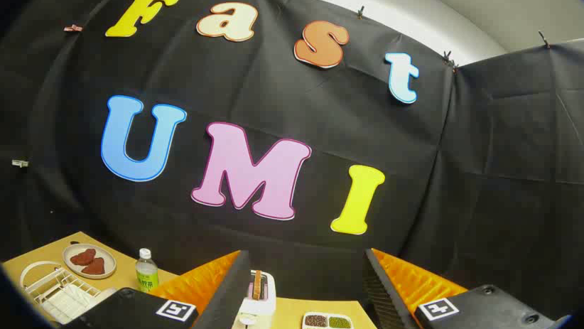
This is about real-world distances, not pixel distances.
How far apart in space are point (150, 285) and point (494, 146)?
4.220 feet

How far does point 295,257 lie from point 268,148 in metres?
0.45

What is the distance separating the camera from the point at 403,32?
906 mm

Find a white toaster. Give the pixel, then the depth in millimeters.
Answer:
[256, 310], 390 millimeters

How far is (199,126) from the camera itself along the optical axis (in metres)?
0.70

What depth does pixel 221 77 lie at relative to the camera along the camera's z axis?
70.8 centimetres

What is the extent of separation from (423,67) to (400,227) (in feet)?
2.77

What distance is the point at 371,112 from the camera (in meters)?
0.82

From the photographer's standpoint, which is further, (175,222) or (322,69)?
(322,69)

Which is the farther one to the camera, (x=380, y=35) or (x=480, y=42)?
(x=480, y=42)

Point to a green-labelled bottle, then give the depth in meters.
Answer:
(146, 270), 0.421 meters

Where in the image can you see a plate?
[101, 271]

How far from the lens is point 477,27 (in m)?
1.16

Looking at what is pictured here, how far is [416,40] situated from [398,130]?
0.58 meters

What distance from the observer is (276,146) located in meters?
0.75

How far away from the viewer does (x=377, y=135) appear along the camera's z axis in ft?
2.71

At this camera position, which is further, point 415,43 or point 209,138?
point 415,43

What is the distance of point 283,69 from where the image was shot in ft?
2.45

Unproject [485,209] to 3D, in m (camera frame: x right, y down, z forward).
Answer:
(0.745, 0.211, 0.657)

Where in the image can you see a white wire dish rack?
(60, 296)

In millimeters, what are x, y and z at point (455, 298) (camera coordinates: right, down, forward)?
(65, 64, 61)
